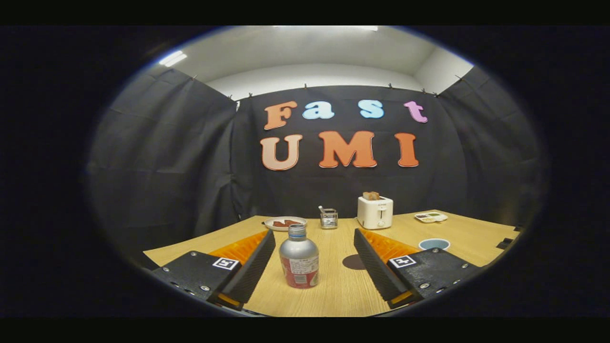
For this image, determine the depth of the surface at (372,237). Answer in inches. A rough figure will do. Answer in JSON.
Answer:
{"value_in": 5}
For this image, determine the depth of the toaster at pixel (375,212). Answer in inches. A rough figure will do. Answer in JSON.
Answer:
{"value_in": 23}
For this image, determine the depth of the wooden counter at pixel (343,286). Answer in inches. A rough figure will do. Answer in JSON.
Answer:
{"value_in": 10}
For this image, determine the depth of the surface at (357,98). Answer in inches. A rough figure will do. Answer in JSON.
Answer:
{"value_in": 38}
For this image, determine the depth of the surface at (302,197). Answer in inches. A rough figure will do. Answer in JSON.
Answer:
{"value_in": 40}
For this image, determine the depth of the surface at (229,205). Answer in inches. A rough figure will do. Answer in JSON.
Answer:
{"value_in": 41}
